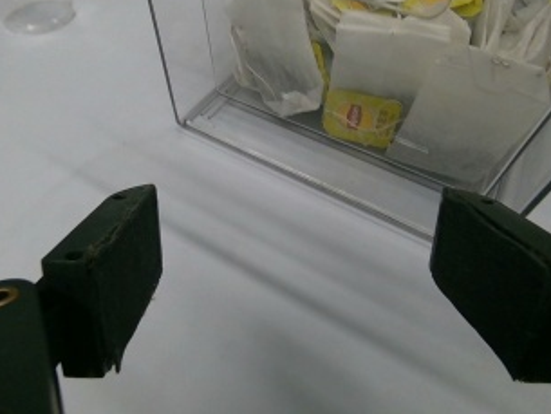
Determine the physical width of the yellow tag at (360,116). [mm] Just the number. 31
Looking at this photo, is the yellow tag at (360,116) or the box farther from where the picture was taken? yellow tag
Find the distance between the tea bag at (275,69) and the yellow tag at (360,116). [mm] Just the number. 44
